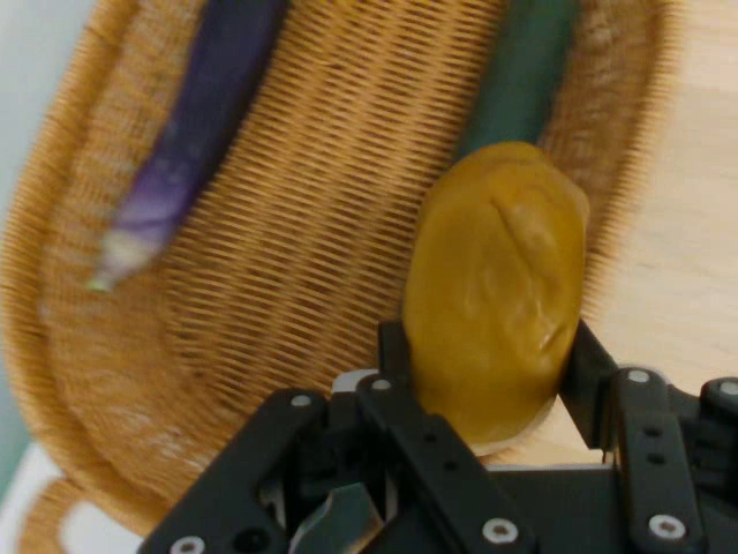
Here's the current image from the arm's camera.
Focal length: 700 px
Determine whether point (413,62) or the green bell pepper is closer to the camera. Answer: Not in frame.
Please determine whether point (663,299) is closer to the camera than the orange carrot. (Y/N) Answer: Not in view.
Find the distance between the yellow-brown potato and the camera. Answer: 16.8 cm.
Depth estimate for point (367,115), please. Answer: 37.3 cm.
